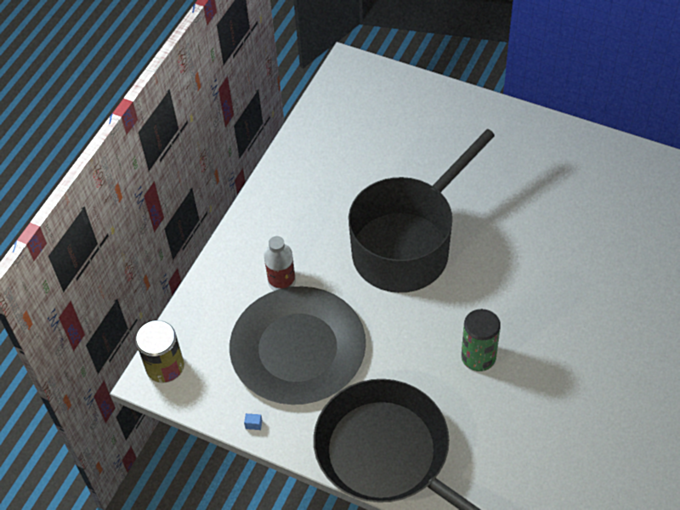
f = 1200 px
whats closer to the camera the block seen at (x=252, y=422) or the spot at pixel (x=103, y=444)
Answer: The block seen at (x=252, y=422) is in front.
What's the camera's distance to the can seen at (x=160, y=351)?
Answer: I'd say 7.0ft.
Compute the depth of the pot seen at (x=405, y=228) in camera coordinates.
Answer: About 7.9ft.
